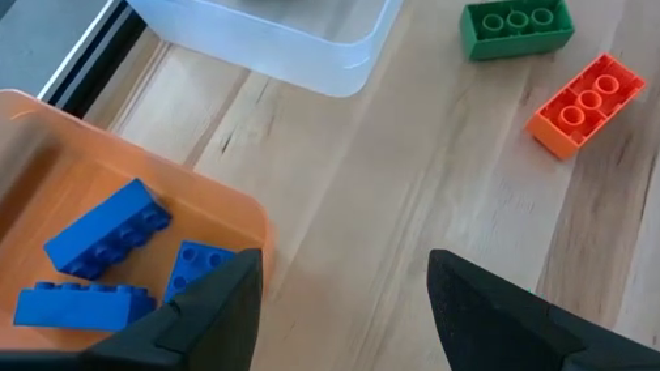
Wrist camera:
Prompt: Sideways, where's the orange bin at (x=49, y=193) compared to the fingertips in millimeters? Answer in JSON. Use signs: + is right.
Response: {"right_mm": -188}

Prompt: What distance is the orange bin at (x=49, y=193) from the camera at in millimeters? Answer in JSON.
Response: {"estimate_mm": 280}

